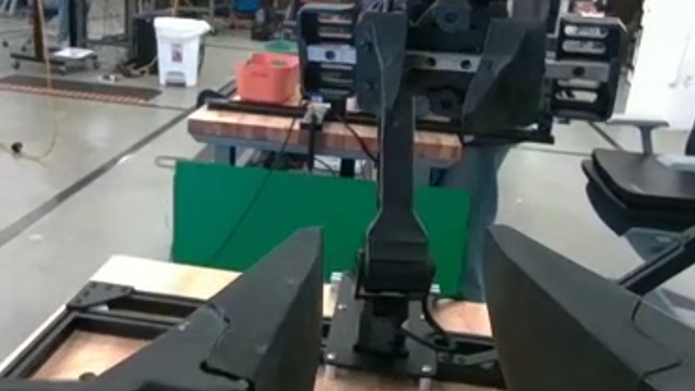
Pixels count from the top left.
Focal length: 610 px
**Question:** Estimate how far from the lens the point at (543, 352) is.
**Answer:** About 0.3 ft.

**Question:** What depth does the camera see the point at (485, 93) at?
**Answer:** About 1.0 ft.

**Question:** The point at (175, 121) or the point at (247, 226), which one's closer?
**Answer:** The point at (247, 226).

**Question:** Give me the range from the camera to the point at (196, 72).
**Answer:** About 17.0 ft.

**Question:** What's the depth to the point at (61, 190)?
**Answer:** About 10.8 ft.

**Question:** Guess how far the point at (6, 187) is from the lens.
**Answer:** About 10.7 ft.

**Question:** Distance, the point at (247, 226) to the point at (6, 187)?
**Answer:** About 7.0 ft.

**Question:** Report the point-to-point distance between the point at (485, 93) and the point at (543, 352).
**Answer:** About 0.8 ft.

